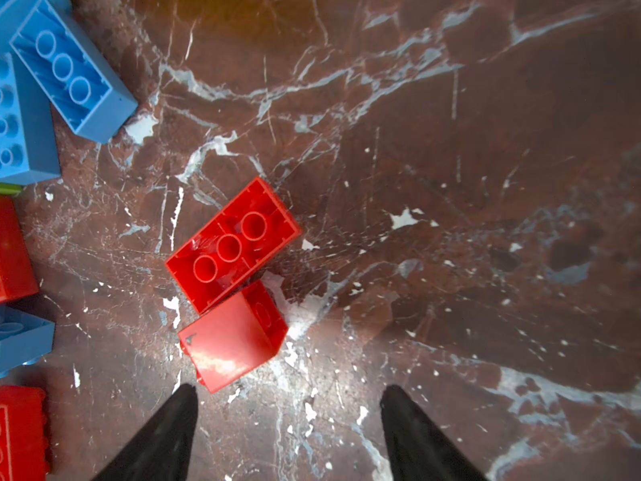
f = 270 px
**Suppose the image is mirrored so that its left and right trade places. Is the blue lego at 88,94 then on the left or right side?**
Right

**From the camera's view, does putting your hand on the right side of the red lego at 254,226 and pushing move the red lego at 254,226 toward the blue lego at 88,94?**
Yes

